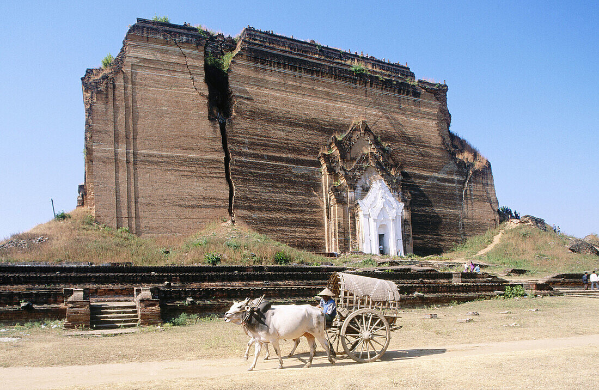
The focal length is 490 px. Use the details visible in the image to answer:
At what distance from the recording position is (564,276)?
823 inches

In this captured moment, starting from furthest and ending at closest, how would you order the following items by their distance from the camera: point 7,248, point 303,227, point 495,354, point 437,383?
point 303,227 > point 7,248 > point 495,354 > point 437,383

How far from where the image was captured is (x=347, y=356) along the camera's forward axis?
8.04m

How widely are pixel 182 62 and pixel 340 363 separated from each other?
20.6 metres

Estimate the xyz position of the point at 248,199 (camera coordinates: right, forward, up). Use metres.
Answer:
(-2.59, 24.70, -0.21)

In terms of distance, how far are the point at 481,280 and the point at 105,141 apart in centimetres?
1713

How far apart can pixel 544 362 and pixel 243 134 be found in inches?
802

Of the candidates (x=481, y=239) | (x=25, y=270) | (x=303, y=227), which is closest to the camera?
(x=25, y=270)

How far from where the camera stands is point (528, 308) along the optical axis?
14.6 metres

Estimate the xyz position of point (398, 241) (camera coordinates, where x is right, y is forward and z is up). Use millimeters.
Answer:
(5672, 28203, -2672)

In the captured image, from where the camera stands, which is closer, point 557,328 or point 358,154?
point 557,328

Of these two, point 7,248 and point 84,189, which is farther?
point 84,189

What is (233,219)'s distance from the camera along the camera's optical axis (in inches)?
945

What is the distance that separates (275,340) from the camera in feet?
24.4

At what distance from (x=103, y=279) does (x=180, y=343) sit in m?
5.51

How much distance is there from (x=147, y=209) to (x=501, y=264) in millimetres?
18679

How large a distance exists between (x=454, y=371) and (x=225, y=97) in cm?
2217

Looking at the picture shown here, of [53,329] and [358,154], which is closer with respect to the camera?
[53,329]

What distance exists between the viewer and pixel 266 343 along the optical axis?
7656 mm

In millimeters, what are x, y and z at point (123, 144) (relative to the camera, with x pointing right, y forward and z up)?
(-8040, 22500, 2331)

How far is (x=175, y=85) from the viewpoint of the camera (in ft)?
80.2

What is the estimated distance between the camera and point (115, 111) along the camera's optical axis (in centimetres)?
2270

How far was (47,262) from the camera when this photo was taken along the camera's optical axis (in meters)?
16.5
